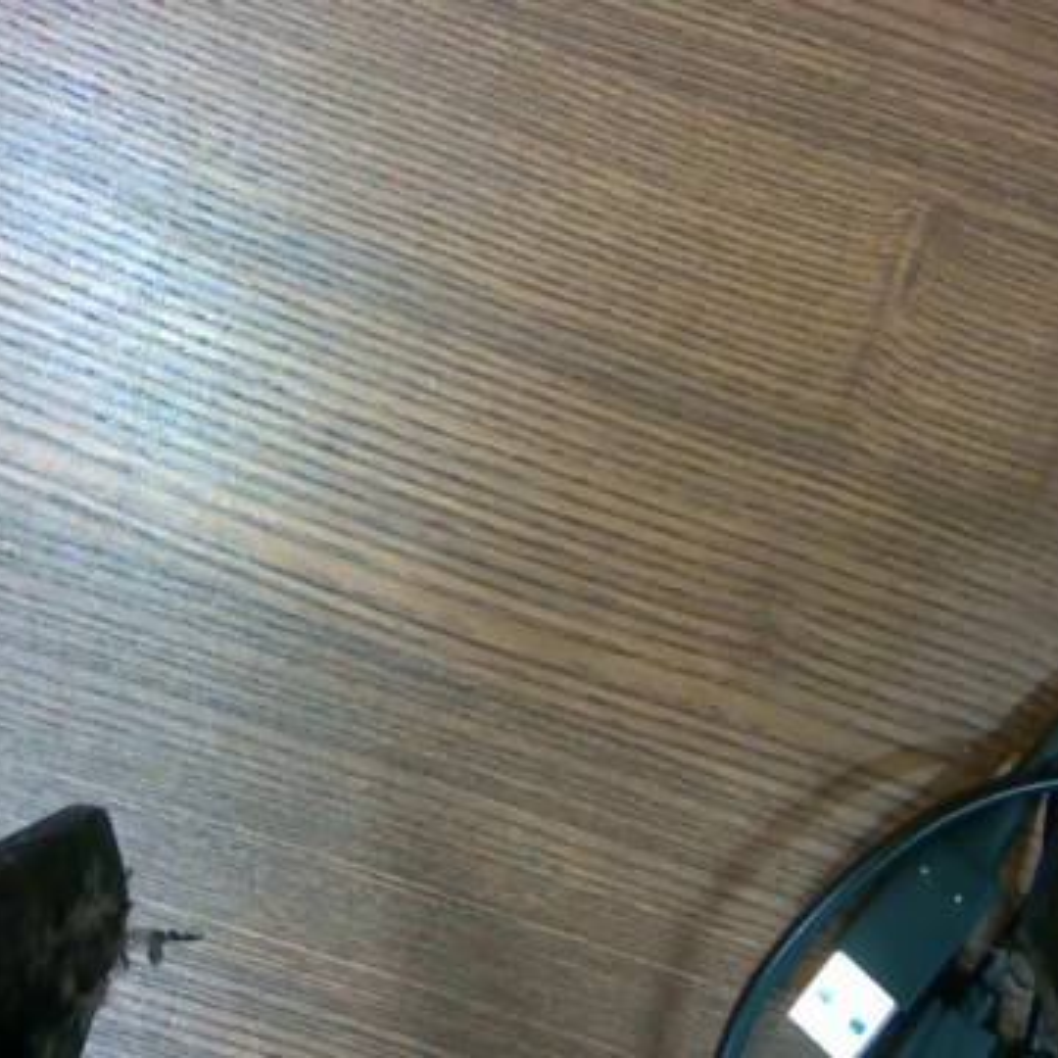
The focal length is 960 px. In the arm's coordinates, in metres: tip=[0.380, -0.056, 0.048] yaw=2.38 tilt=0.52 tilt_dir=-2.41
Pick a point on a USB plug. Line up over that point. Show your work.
USB plug: at (868, 985)
Going straight down, the gripper lands at: (567, 764)
Offset right in the image ≈ 0.047 m
Offset up in the image ≈ -0.034 m
Image right, in the arm's axes = (cos(yaw), sin(yaw)) = (cos(2.38), sin(2.38)) = (-0.724, 0.690)
Image up, in the arm's axes = (-sin(yaw), cos(yaw)) = (-0.690, -0.724)
Move = offset right × image right + offset up × image up = 0.047 × (-0.724, 0.690) + (-0.034) × (-0.690, -0.724) = (-0.011, 0.057) m
Goal = tip + move = (0.380, -0.056) + (-0.011, 0.057) = (0.369, 0.001) m
Length of the move = √((-0.011)² + 0.057²) = 0.058 m
Lined up to begin with (within 0.02 m)? 0.058 ≥ 0.02, so no
